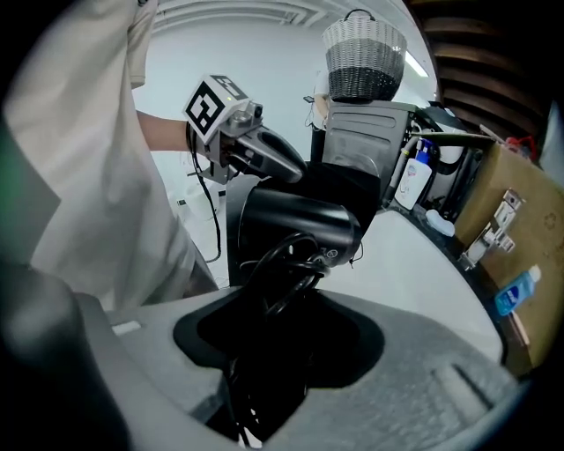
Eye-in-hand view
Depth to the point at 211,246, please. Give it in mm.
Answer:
About 1341 mm from the camera.
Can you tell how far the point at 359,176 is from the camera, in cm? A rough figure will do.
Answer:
It's about 37 cm away.
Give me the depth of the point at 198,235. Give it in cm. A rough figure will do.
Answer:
143 cm from the camera.
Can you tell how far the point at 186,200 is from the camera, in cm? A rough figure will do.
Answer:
I'd estimate 136 cm.
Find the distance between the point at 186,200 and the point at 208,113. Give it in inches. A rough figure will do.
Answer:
My estimate is 63 in.
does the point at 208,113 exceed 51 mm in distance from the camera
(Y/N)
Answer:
Y
